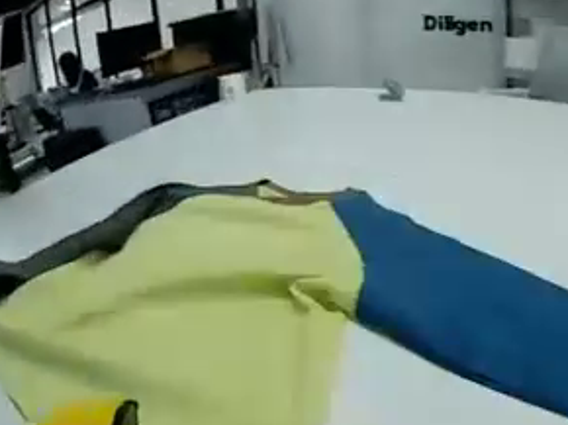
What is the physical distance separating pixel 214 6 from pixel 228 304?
8.993 feet

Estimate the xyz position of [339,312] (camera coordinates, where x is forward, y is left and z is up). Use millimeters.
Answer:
(285, -39, -71)

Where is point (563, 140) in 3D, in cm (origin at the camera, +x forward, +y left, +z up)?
(60.0, -48.4, 13.4)

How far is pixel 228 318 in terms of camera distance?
0.937ft

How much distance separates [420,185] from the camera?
45.8 cm

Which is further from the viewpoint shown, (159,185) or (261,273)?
(159,185)

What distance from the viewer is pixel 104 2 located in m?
3.645

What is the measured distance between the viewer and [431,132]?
2.073 feet

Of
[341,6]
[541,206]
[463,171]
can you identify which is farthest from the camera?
[341,6]

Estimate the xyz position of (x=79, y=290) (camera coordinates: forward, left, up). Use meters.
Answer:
(0.317, 0.176, -0.063)

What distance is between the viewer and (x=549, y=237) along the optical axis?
0.340 meters

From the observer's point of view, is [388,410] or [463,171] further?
[463,171]

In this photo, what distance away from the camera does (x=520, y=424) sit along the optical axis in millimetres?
180

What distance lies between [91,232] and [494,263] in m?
0.389

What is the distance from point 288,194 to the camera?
0.451 m

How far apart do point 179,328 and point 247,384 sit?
0.240ft

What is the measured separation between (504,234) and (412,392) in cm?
21.2

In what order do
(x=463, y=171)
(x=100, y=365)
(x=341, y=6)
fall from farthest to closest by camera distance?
(x=341, y=6), (x=463, y=171), (x=100, y=365)

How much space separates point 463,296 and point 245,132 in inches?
18.68

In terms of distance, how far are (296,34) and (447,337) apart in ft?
8.497

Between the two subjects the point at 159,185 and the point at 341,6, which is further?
the point at 341,6

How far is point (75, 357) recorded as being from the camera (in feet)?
0.820

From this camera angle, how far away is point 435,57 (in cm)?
188.6
